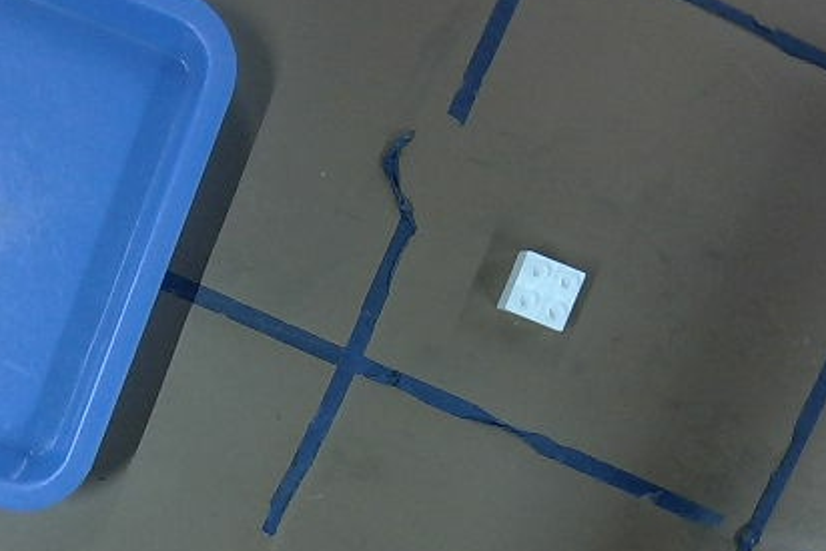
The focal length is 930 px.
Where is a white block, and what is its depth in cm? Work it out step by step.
Location: (544, 287)
Edge pixels: (510, 277), (573, 303)
Span in pixels = sqrt((573 - 510)^2 + (303 - 277)^2) = 68 px
True span: about 3.5 cm
Depth = focal length * true span / span in pixels = 930 * 3.5 / 68 = 47.9 cm
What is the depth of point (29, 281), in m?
0.474
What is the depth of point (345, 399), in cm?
48.8
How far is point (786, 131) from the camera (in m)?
0.483
